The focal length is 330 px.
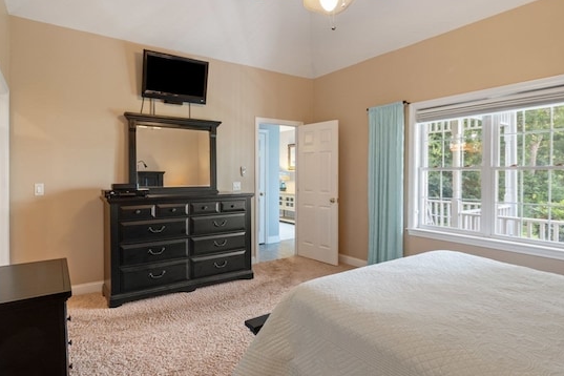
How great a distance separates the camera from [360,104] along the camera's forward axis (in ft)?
14.8

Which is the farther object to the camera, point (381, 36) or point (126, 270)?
point (381, 36)

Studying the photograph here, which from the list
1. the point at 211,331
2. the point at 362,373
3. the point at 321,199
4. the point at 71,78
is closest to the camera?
the point at 362,373

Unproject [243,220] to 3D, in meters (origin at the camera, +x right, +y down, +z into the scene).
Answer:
(-0.47, 0.38, 3.91)

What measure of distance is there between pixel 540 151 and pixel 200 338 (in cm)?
344

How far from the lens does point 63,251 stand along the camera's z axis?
3290 mm

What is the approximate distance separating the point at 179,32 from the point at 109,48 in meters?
0.79

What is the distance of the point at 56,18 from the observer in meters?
3.11

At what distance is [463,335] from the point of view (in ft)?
4.10

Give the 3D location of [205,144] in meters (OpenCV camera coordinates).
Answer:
(-0.98, -0.56, 4.11)

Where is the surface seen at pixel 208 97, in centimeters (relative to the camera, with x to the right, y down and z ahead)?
(-96, -118, 418)

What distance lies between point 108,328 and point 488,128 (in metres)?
4.04

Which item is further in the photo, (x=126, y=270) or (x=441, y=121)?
(x=441, y=121)

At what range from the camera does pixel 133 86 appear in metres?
3.63

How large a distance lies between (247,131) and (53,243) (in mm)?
2641

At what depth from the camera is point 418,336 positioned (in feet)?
4.07

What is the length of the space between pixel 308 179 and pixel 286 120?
0.95 metres

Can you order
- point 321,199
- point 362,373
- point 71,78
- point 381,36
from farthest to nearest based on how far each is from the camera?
1. point 321,199
2. point 381,36
3. point 71,78
4. point 362,373

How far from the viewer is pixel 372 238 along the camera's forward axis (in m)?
4.31

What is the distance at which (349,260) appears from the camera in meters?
4.72

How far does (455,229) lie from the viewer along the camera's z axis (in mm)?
3755

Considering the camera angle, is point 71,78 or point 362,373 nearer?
point 362,373

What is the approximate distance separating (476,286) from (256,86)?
3.71 meters
